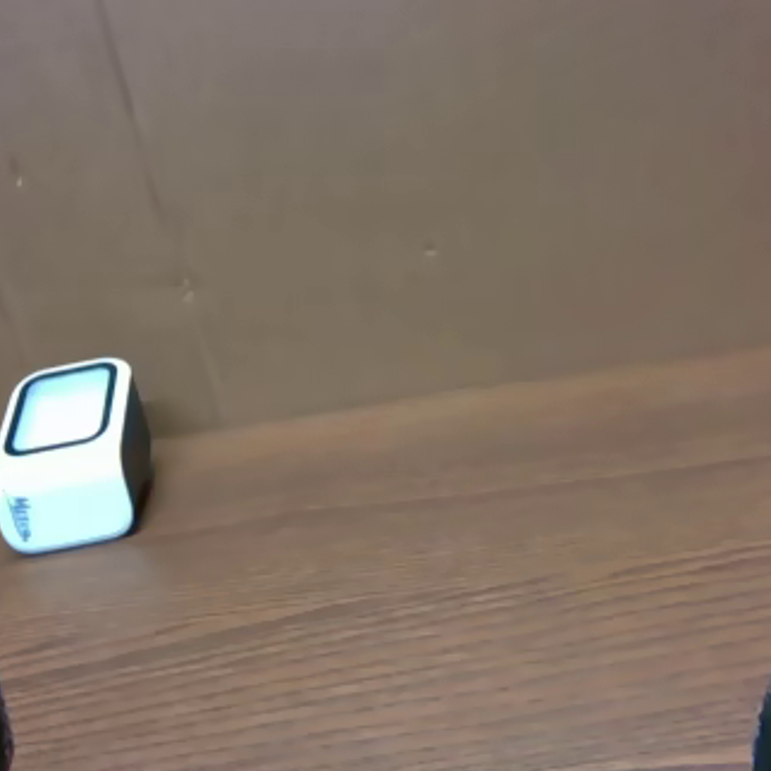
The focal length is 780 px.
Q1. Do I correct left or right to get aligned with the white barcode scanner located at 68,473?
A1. Left.

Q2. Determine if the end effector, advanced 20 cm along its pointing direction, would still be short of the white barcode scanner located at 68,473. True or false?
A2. True.

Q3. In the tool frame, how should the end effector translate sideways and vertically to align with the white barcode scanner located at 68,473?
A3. 20.1 cm to the left, 16.2 cm down.

